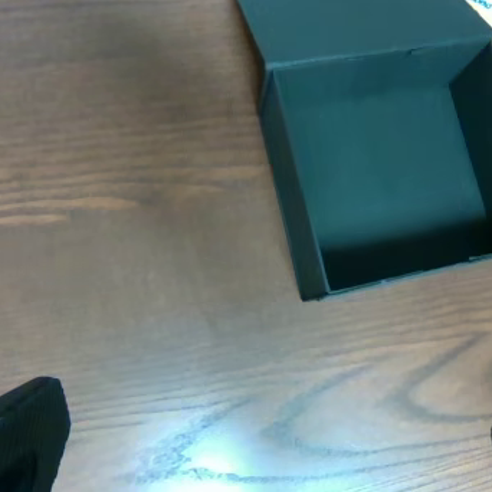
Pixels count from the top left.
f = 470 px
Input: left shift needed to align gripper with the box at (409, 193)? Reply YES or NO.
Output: NO
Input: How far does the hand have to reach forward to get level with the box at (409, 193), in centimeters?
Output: 34.8 centimeters
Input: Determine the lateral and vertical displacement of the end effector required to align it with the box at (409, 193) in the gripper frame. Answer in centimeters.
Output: 12.6 centimeters to the right, 8.5 centimeters down
